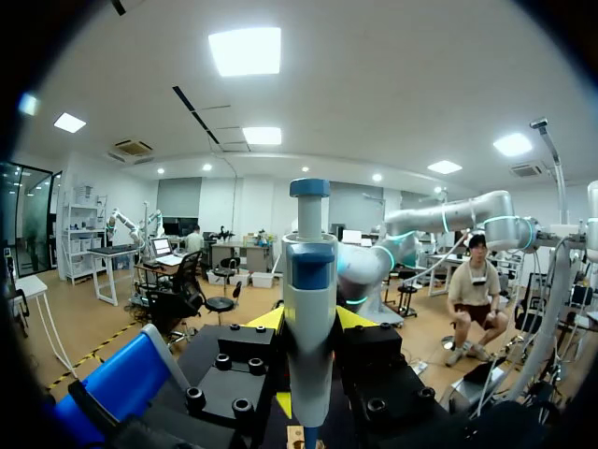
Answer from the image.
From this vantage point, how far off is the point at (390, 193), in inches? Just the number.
229.1

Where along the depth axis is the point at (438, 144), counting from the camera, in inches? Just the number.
98.6

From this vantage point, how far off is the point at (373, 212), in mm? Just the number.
5748

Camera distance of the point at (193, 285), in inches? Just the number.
63.6

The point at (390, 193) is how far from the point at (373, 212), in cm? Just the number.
90.9

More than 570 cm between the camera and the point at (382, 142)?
no

